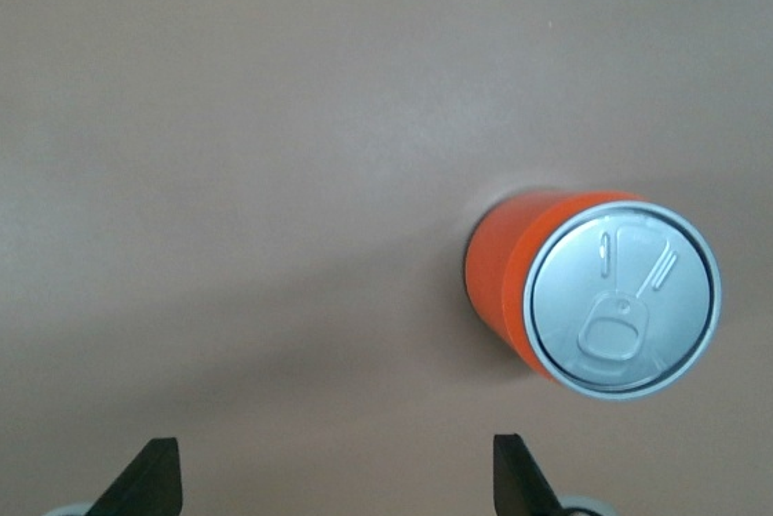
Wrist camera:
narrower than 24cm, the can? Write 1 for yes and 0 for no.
1
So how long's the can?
It's about 24.3cm long.
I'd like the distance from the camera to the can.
Close to 43.4cm.
